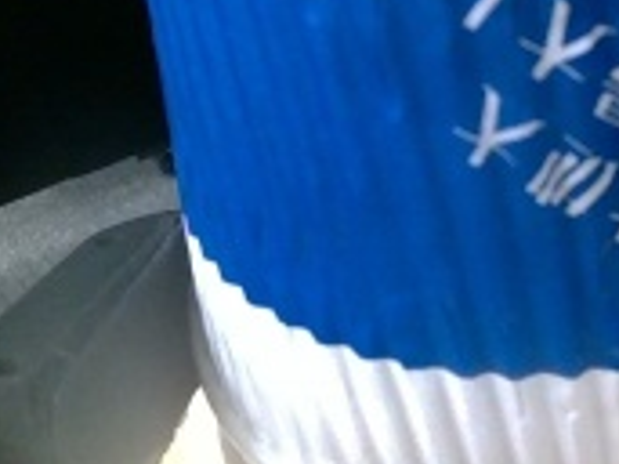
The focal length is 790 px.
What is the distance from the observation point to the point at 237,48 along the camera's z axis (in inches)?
1.97

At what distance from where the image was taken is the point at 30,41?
142.7cm

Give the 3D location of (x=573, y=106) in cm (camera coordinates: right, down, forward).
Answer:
(1.5, -0.7, 4.4)

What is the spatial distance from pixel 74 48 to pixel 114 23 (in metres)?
0.084

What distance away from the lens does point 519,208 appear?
47 mm

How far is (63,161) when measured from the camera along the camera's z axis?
160.1cm

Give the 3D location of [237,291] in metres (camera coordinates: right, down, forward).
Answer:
(-0.005, 0.005, 0.062)

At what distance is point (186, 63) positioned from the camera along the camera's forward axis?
0.056m

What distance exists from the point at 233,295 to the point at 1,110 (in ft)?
4.996

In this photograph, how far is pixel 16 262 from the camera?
1502mm

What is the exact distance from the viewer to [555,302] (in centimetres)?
5.0

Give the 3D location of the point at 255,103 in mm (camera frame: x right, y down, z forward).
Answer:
(-3, -8, 51)

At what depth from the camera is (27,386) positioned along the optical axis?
7.0 centimetres

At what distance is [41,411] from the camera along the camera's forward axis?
0.070 metres

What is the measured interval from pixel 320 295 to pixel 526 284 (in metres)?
0.014

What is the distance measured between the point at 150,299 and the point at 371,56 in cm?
4.8

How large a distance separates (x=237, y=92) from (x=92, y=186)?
5.355 feet

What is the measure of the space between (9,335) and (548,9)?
0.057 meters
